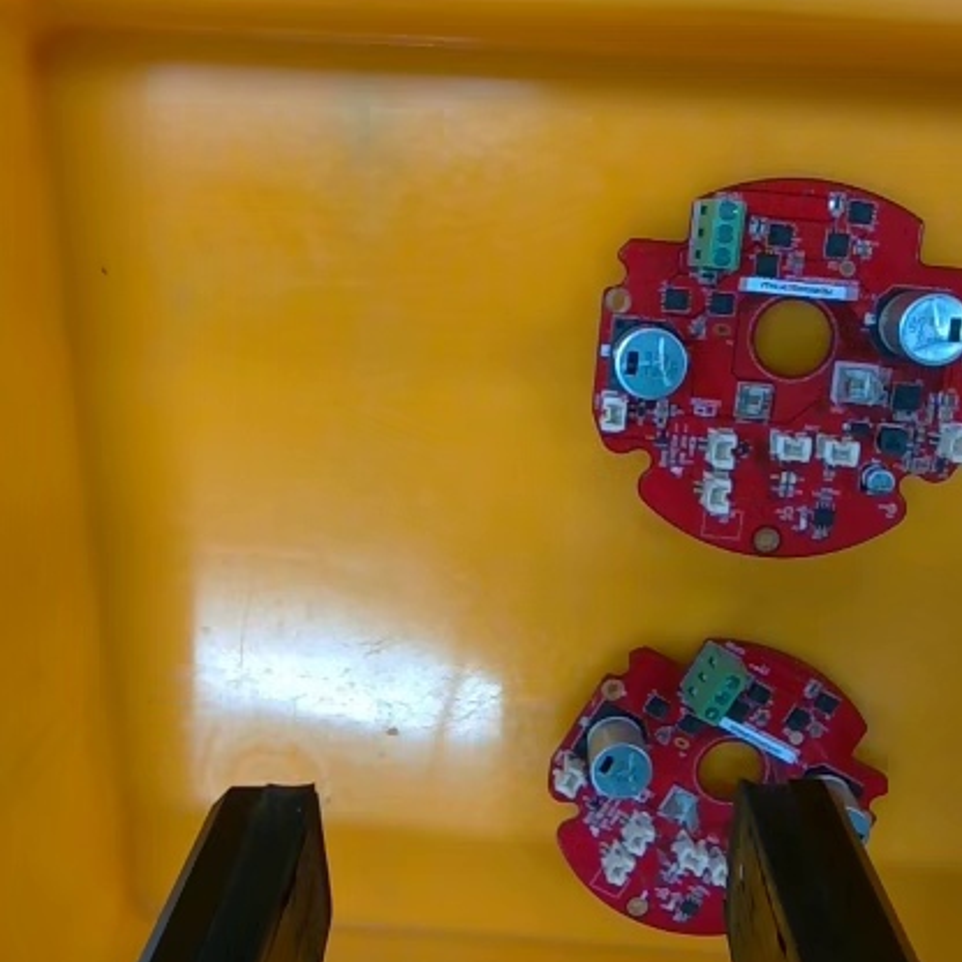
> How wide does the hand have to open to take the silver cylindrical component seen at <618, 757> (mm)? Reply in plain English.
Something like 16 millimetres.
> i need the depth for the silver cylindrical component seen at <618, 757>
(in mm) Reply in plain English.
234 millimetres or so.
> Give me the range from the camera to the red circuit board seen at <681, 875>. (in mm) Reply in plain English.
Roughly 258 millimetres from the viewpoint.
